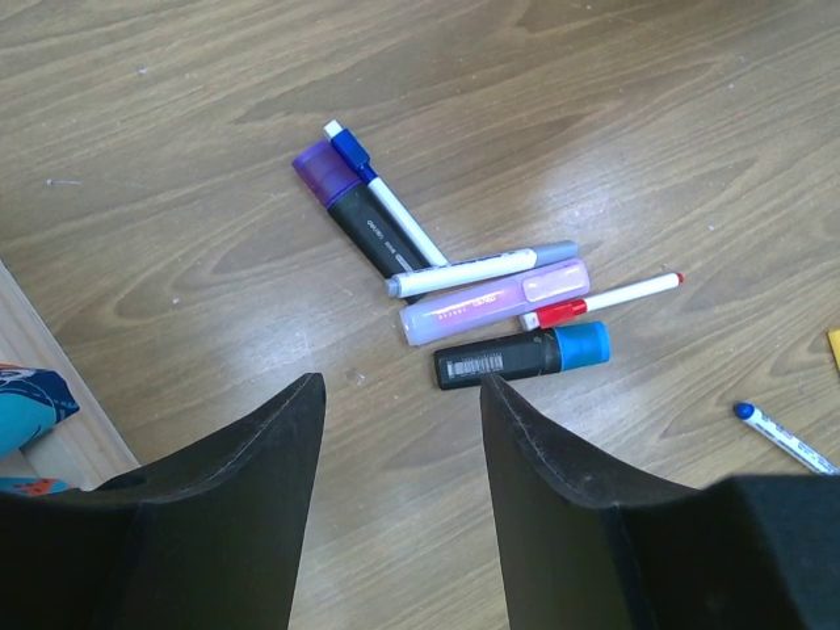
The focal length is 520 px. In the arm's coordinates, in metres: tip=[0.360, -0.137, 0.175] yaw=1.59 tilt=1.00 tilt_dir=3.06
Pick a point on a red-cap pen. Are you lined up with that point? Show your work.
Red-cap pen: pixel (565, 311)
Spot straight below the gripper: (371, 383)
Error right in the image ≈ 0.115 m
Error up in the image ≈ 0.043 m
Image right, in the arm's axes = (cos(yaw), sin(yaw)) = (cos(1.59), sin(1.59)) = (-0.019, 1.000)
Image up, in the arm's axes = (-sin(yaw), cos(yaw)) = (-1.000, -0.019)
Move = error right × image right + error up × image up = 0.115 × (-0.019, 1.000) + 0.043 × (-1.000, -0.019) = (-0.045, 0.114) m
New position = tip + move = (0.360, -0.137) + (-0.045, 0.114) = (0.315, -0.023) m
Distance to move = √((-0.045)² + 0.114²) = 0.123 m
Lined up (within 0.02 m)? 0.123 ≥ 0.02, so no
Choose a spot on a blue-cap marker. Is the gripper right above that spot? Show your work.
Blue-cap marker: pixel (348, 147)
Spot straight below the gripper: (371, 383)
Error right in the image ≈ -0.016 m
Error up in the image ≈ 0.135 m
Image right, in the arm's axes = (cos(yaw), sin(yaw)) = (cos(1.59), sin(1.59)) = (-0.019, 1.000)
Image up, in the arm's axes = (-sin(yaw), cos(yaw)) = (-1.000, -0.019)
Move = error right × image right + error up × image up = -0.016 × (-0.019, 1.000) + 0.135 × (-1.000, -0.019) = (-0.135, -0.019) m
New position = tip + move = (0.360, -0.137) + (-0.135, -0.019) = (0.225, -0.156) m
Distance to move = √((-0.135)² + (-0.019)²) = 0.136 m
Lined up (within 0.02 m)? 0.136 ≥ 0.02, so no
